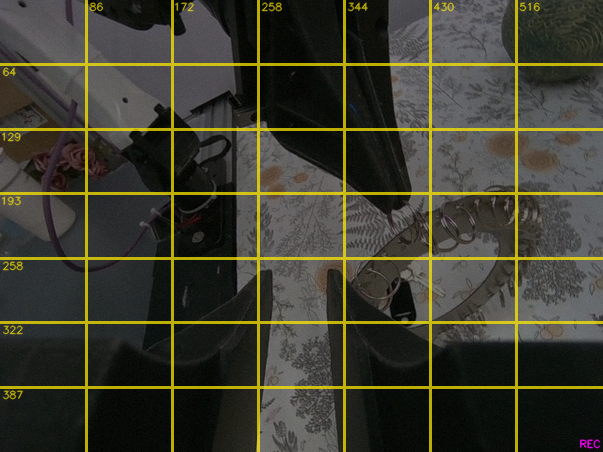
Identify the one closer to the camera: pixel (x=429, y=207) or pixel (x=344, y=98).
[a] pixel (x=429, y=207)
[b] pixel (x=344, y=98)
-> [b]
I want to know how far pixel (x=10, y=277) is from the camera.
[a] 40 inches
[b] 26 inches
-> [b]
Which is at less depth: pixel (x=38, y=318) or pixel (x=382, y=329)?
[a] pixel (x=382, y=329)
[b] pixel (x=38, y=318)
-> [a]
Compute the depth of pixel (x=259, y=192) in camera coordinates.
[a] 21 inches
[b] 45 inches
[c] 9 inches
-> [a]
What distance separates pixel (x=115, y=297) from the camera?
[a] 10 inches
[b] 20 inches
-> [b]
